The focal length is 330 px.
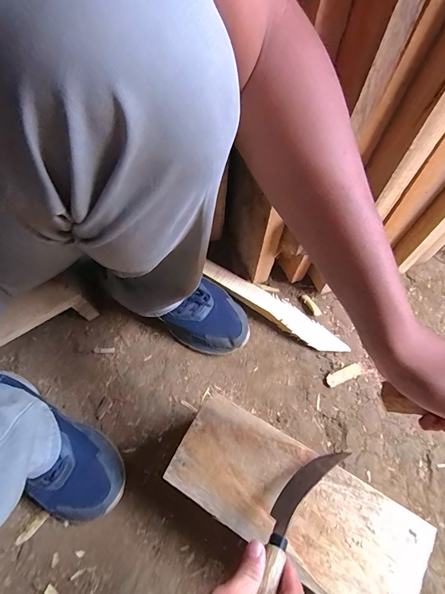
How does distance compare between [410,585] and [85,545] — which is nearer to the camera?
[410,585]

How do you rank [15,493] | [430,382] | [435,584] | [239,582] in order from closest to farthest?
1. [430,382]
2. [239,582]
3. [15,493]
4. [435,584]

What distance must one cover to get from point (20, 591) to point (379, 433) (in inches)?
21.73

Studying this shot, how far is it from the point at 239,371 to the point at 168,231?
1.227 ft

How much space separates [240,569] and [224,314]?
13.60 inches

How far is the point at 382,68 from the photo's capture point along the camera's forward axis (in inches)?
11.57

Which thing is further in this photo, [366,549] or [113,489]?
[113,489]

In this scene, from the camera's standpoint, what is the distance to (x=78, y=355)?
0.580 metres

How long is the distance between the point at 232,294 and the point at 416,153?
0.338 metres

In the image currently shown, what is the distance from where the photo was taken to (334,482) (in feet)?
1.215

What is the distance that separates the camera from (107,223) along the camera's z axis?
0.205 meters

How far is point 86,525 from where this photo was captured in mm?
473

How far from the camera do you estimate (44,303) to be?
0.495m

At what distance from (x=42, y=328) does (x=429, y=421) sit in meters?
0.594

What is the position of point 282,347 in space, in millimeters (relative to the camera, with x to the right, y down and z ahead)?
(105, 88, 579)

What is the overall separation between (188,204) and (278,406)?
414mm

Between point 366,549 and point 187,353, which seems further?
point 187,353

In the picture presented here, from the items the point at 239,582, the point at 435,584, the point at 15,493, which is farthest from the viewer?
the point at 435,584

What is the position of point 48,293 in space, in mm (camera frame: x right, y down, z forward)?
(-262, -5, 498)

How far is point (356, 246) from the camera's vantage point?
0.237 meters

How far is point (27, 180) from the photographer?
0.558 ft

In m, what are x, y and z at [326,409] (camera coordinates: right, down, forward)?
(0.167, 0.181, 0.531)

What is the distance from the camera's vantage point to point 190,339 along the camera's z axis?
564 mm
